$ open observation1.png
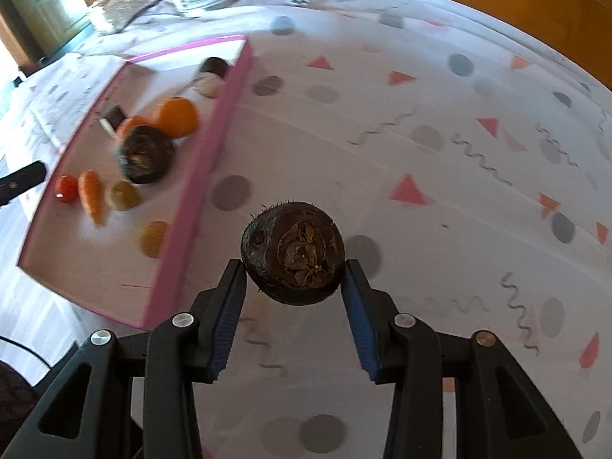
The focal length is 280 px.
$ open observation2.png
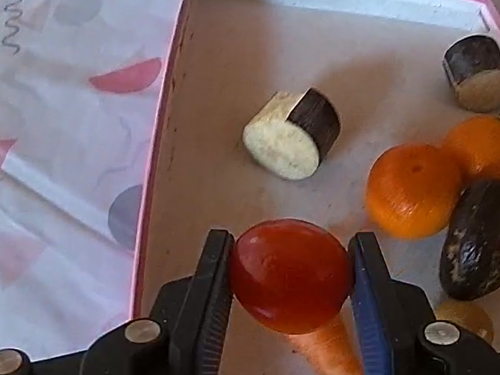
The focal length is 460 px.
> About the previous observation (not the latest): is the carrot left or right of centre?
left
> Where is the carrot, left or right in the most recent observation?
right
